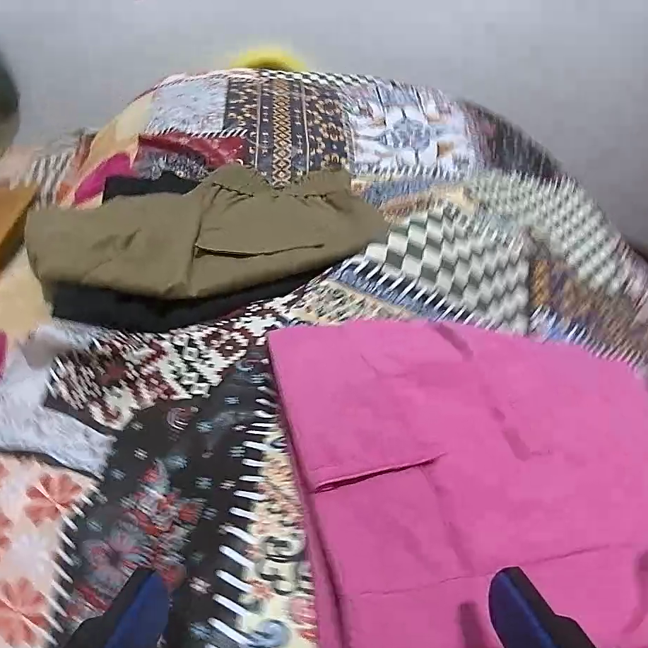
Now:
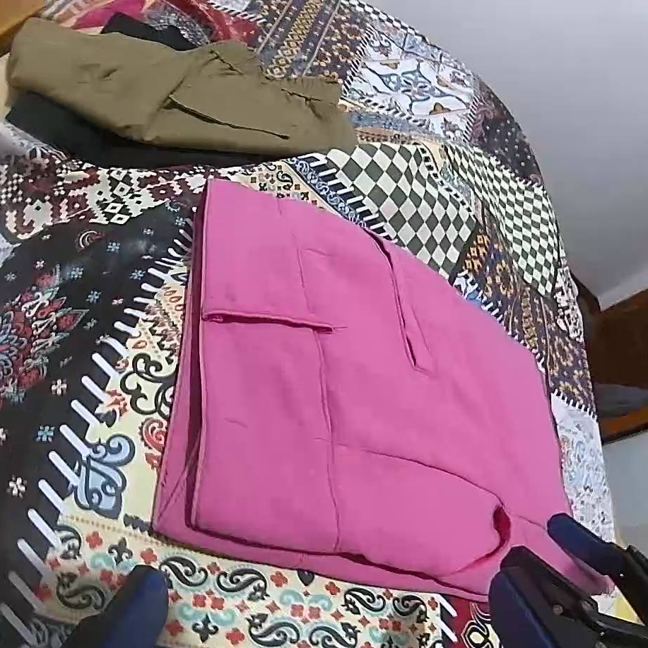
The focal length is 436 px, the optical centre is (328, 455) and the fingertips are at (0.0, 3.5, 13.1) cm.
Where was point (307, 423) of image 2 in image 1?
[439, 566]
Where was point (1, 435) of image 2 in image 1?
[162, 641]
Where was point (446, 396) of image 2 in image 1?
[559, 468]
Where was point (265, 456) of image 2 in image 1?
[409, 606]
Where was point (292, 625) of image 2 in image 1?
out of view
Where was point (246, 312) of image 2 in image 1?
[353, 473]
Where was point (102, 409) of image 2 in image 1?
[247, 598]
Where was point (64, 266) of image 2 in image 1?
[166, 458]
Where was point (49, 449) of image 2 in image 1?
[206, 643]
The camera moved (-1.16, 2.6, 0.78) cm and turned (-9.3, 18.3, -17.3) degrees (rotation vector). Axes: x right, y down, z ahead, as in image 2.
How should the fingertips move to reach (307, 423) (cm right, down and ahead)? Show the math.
In image 1: (439, 566)
Lens distortion: small
Corrected for the turn = (439, 566) rotated by (9.3, -18.3, 17.3) degrees = (272, 498)
Parallax in y = 498 − 423 = 75 px
Pixels from centre = 498 − 455 = 43 px
Depth = (focal length × move down − pixels from centre × move ahead) / parallax = (436 × 2.6 − 43 × 0.78) / 75 = (1133.6 − 33.54) / 75 = 1100.06 / 75 = 14.7 cm
Right of the camera = (x − centre x) × depth / focal length = (307 − 328) × 14.7 / 436 = -0.7 cm
Down from the camera = (y − centre y) × depth / focal length = (423 − 455) × 14.7 / 436 = -1.1 cm
Offset = (right, down, depth) − fingertips = (-0.7, -1.1, 14.7) − (0.0, 3.5, 13.1) = (-0.7, -4.6, 1.6) cm
Between the fingers? no
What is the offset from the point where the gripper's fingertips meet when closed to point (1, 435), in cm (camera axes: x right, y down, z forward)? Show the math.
In image 1: (162, 641)
Lens distortion: too large to triangulate
Depth by eye ≈ 11.6 cm
Right of the camera ≈ -11.0 cm
Down from the camera ≈ -0.7 cm
Offset = (right, down, depth) − fingertips = (-11.0, -0.7, 11.6) − (0.0, 3.5, 13.1) = (-11.0, -4.2, -1.5) cm
Between the fingers? no
